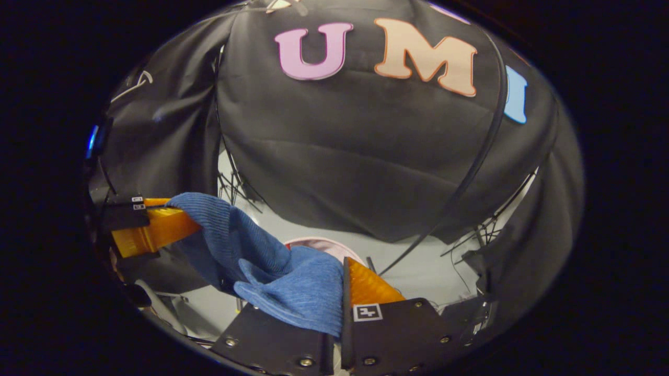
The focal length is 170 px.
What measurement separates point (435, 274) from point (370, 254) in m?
0.461

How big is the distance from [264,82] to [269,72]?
2.02 inches

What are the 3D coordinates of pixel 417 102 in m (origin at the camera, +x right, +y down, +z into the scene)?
(0.251, -0.290, 0.397)

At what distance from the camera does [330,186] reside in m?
0.688

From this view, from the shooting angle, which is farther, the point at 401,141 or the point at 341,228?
the point at 341,228

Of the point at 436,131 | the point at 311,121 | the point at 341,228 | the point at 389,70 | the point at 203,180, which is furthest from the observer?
the point at 341,228

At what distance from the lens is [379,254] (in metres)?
0.853

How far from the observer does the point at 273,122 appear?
1.857 feet

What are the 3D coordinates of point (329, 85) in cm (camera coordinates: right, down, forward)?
(-1.9, -36.7, 43.5)

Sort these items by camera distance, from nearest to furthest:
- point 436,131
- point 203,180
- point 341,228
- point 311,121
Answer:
point 436,131 < point 311,121 < point 203,180 < point 341,228

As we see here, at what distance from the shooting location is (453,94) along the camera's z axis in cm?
33.2

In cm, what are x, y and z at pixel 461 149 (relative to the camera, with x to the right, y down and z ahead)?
(43.7, -14.4, 43.8)

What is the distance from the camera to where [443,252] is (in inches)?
32.76

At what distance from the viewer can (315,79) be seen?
43.1 cm

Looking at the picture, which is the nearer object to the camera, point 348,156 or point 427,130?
point 427,130

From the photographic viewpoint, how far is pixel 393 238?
821 mm

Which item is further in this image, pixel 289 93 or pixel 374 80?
pixel 289 93

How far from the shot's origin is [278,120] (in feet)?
1.825

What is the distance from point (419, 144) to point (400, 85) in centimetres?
22.8

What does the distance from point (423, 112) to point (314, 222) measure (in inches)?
31.30

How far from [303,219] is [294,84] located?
2.524 ft

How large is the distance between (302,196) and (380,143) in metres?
0.451

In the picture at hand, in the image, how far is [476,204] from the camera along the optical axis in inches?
21.91
